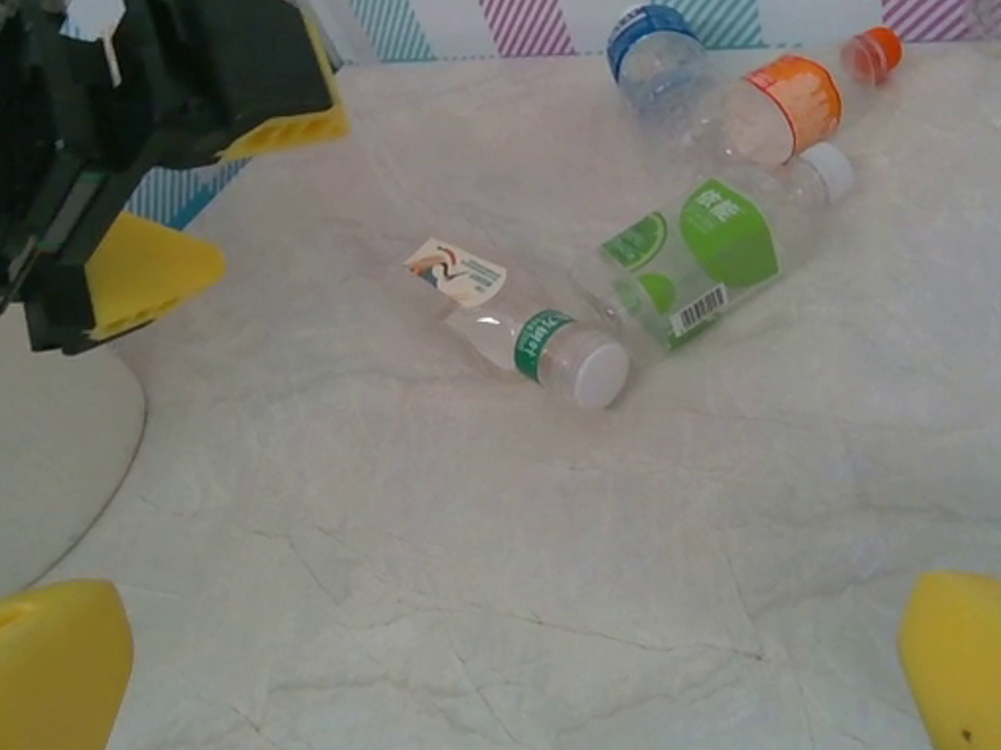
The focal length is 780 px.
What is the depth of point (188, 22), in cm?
21.0
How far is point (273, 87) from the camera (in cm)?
21.4
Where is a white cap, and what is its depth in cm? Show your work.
Location: (836, 172)
Edge pixels: (815, 145), (847, 193)
Apparent size = √((847 - 815)² + (193 - 145)²) = 58 px
Real size ≈ 3.1 cm
Distance = focal length × real size / apparent size = 780 × 3.1 / 58 = 41.7 cm
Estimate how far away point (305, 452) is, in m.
0.48
